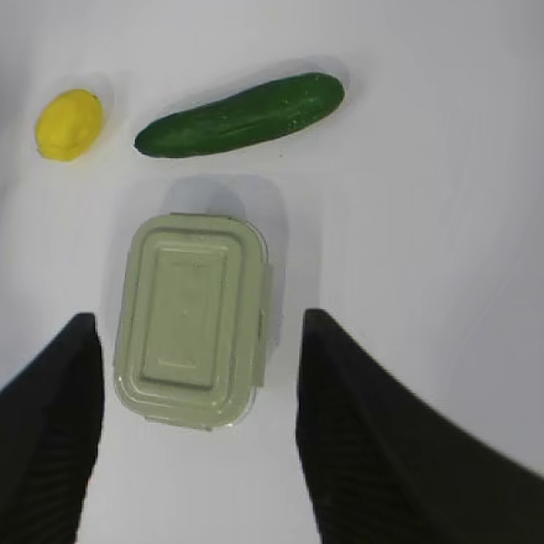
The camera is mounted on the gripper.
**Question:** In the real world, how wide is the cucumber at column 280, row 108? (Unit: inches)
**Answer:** My estimate is 1.6 in.

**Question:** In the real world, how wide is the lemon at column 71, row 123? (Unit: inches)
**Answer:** My estimate is 2.7 in.

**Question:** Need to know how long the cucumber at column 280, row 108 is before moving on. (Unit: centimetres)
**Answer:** close to 17.3 cm

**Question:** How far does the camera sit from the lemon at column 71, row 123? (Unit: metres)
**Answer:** The lemon at column 71, row 123 sits about 0.528 m away.

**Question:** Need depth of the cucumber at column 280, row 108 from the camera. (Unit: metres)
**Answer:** The cucumber at column 280, row 108 sits about 0.479 m away.

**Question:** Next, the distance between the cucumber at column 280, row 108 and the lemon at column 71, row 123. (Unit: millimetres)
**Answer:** About 182 mm apart.

